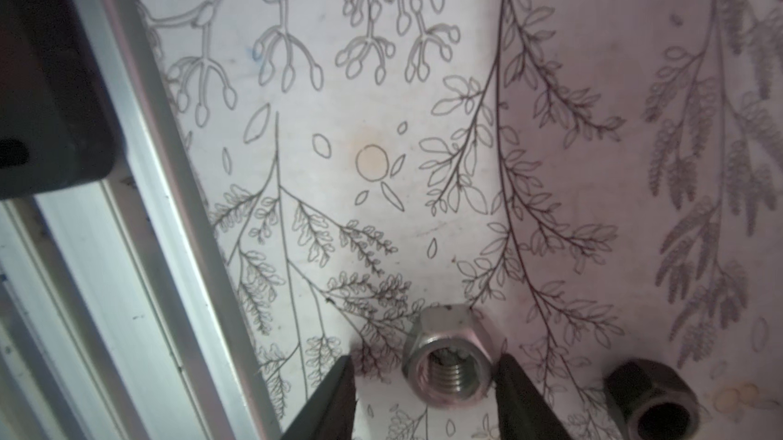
After a quarter turn clockwise, is the silver nut at pixel (x=450, y=358) below or above the black nut at pixel (x=651, y=400)?
Above
If a caption for this image read 'the silver nut at pixel (x=450, y=358) is on the right, the black nut at pixel (x=651, y=400) is on the left', would the caption contain an error?
Yes
